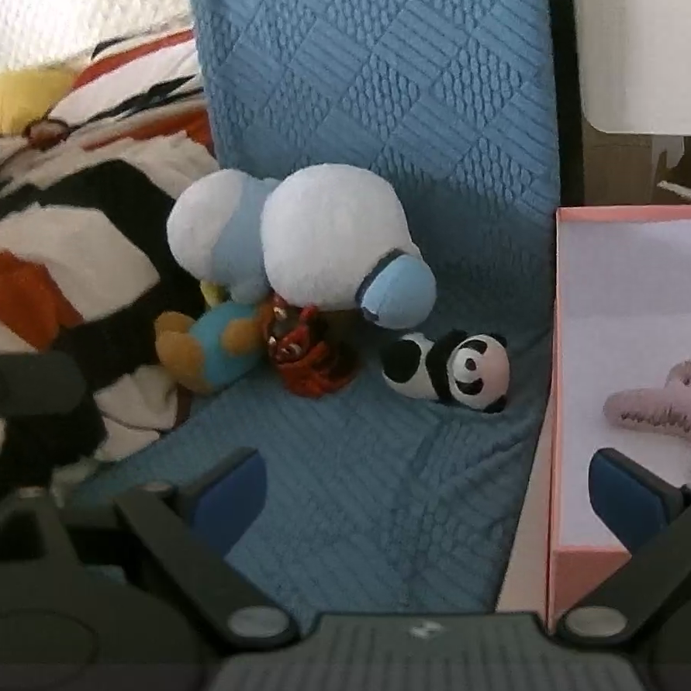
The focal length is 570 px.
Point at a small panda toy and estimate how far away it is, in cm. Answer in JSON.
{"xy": [460, 368], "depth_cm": 43.8}
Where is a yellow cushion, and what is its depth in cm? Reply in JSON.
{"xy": [3, 102], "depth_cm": 112.1}
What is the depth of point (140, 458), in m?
0.463
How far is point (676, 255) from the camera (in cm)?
47.8
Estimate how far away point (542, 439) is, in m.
0.434
